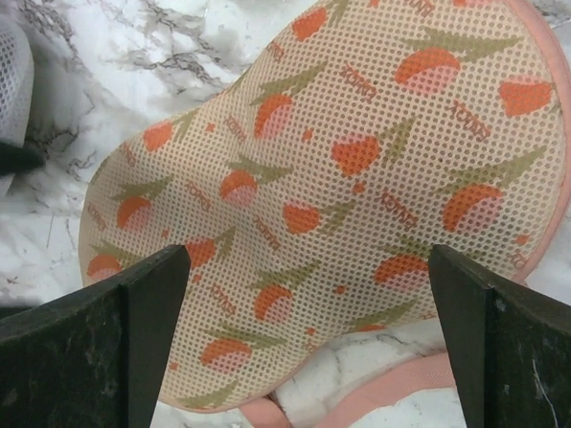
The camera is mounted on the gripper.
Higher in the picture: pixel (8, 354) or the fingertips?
the fingertips
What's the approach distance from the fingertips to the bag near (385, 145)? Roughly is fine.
6 cm
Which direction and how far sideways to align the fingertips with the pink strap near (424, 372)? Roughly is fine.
right by 7 cm
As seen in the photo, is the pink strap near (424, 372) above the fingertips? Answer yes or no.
no
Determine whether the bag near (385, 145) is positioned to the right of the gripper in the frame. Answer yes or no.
yes
